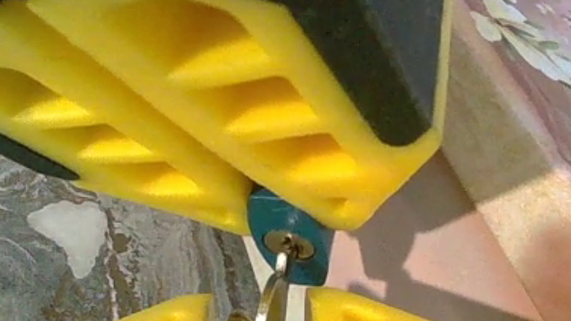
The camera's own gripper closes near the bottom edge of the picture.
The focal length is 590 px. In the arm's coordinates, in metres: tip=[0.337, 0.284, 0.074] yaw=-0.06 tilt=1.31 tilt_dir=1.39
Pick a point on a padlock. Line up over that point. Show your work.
Padlock: pixel (288, 239)
Where the gripper would land: (262, 319)
Error right in the picture: about -0.003 m
Error up in the picture: about 0.004 m
Picture right, in the arm's axes = (cos(yaw), sin(yaw)) = (cos(-0.06), sin(-0.06)) = (0.998, -0.060)
Picture up, in the arm's axes = (-sin(yaw), cos(yaw)) = (0.060, 0.998)
Move = error right * picture right + error up * picture up = -0.003 * (0.998, -0.060) + 0.004 * (0.060, 0.998) = (-0.003, 0.004) m
Target = tip + move = (0.337, 0.284) + (-0.003, 0.004) = (0.334, 0.288) m
Length of the move = sqrt((-0.003)^2 + 0.004^2) = 0.005 m
Lined up to begin with (within 0.02 m)? 0.005 < 0.02, so yes
